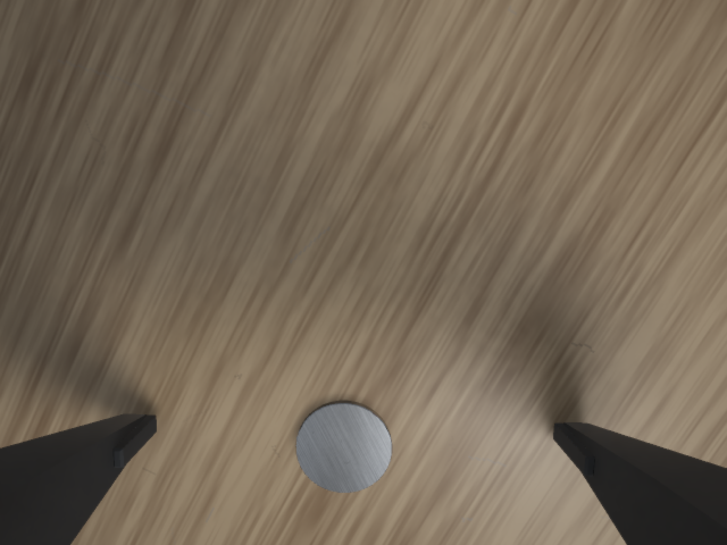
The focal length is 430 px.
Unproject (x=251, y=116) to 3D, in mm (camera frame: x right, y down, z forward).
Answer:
(-26, -37, 101)

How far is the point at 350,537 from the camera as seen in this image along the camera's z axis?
0.384 ft

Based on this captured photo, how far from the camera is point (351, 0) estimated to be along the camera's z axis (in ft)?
0.32

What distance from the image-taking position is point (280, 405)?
11.2 cm

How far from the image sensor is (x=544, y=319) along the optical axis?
4.21 inches

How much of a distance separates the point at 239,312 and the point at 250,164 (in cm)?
3.7

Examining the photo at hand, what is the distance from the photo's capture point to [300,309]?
108mm

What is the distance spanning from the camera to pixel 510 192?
0.10 metres

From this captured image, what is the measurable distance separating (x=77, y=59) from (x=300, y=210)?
61 millimetres

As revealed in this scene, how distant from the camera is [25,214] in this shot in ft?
0.34

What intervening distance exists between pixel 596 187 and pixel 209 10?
98mm

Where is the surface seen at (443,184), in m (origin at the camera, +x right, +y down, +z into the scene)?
(0.019, -0.021, 0.102)

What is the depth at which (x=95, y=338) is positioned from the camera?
0.360ft
